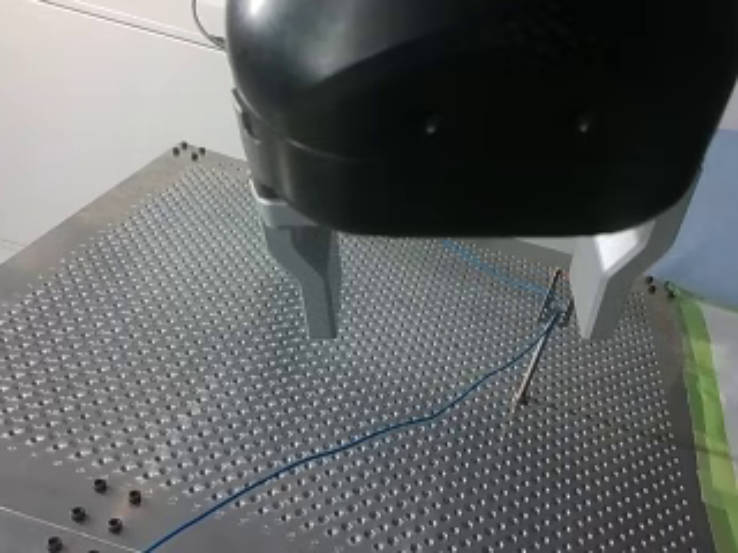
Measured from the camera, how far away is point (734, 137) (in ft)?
4.580

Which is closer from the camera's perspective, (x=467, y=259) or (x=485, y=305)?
(x=485, y=305)

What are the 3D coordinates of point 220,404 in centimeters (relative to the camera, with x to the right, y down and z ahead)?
(-14.2, 12.3, 67.5)

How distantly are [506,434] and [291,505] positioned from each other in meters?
0.244

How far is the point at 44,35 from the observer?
163.7 cm

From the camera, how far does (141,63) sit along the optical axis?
1615 millimetres

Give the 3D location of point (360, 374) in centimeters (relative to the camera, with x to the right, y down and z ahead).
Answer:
(-0.9, 10.5, 75.0)

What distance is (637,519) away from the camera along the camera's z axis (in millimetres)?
647

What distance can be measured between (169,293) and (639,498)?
54.7 centimetres

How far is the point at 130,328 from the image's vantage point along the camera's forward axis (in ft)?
2.447

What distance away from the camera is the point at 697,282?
1.217 m

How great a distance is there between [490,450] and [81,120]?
1.429 m

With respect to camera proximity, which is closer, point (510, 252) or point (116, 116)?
point (510, 252)

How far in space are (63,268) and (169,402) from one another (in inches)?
9.76

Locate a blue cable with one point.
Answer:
(370, 436)

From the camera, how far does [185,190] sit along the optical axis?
3.383 ft

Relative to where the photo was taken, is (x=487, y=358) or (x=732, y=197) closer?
(x=487, y=358)

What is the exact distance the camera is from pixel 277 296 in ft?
2.781
